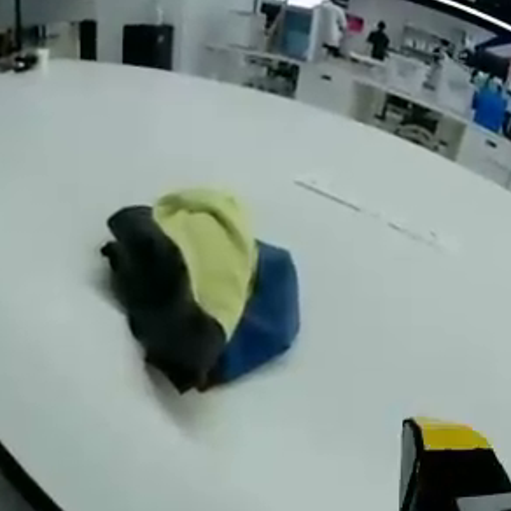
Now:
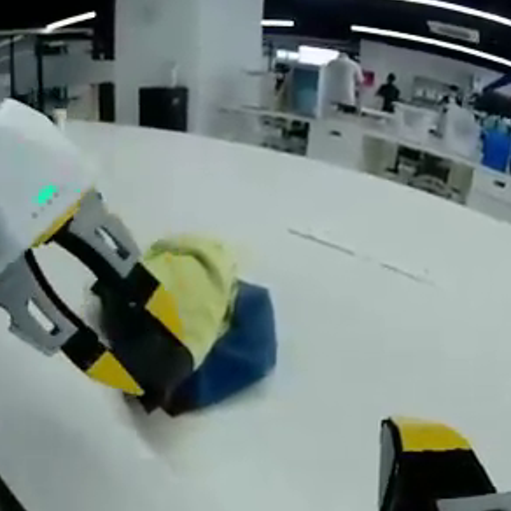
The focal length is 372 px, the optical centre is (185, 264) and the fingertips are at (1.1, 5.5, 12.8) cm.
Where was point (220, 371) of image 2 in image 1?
[245, 342]
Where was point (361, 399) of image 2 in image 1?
[378, 374]
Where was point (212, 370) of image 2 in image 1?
[240, 342]
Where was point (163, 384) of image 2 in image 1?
[193, 360]
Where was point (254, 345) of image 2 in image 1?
[278, 314]
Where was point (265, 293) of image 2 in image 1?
[286, 256]
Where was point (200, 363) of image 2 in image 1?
[230, 336]
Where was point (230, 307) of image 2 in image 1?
[253, 272]
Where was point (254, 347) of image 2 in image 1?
[278, 316]
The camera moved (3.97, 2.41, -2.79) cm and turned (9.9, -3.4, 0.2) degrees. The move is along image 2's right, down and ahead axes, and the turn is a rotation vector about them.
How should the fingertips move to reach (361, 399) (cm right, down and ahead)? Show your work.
In image 1: (378, 374)
Lens distortion: too large to triangulate
Estimated depth ≈ 31.1 cm
Right of the camera ≈ 16.8 cm
Down from the camera ≈ 13.1 cm
Offset = (right, down, depth) − fingertips = (16.8, 13.1, 31.1) − (1.1, 5.5, 12.8) = (15.7, 7.6, 18.3) cm
Would the fingertips close on that exact spot? no
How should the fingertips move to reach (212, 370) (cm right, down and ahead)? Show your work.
In image 1: (240, 342)
Lens distortion: small
Corrected for the turn = (240, 342) rotated by (-9.9, 3.4, -0.2) degrees = (267, 413)
Parallax in x = 267 − 212 = 55 px
Pixels from centre = 267 − 185 = 82 px
Depth = (focal length × move right − pixels from centre × move ahead) ÷ parallax = (372 × 3.97 − 82 × (-2.79)) ÷ 55 = (1476.84 − (-228.78)) ÷ 55 = 1705.62 ÷ 55 = 31.0 cm
Right of the camera ≈ 2.3 cm
Down from the camera ≈ 9.2 cm
Offset = (right, down, depth) − fingertips = (2.3, 9.2, 31.0) − (1.1, 5.5, 12.8) = (1.2, 3.7, 18.2) cm
Would the fingertips close on that exact spot? no
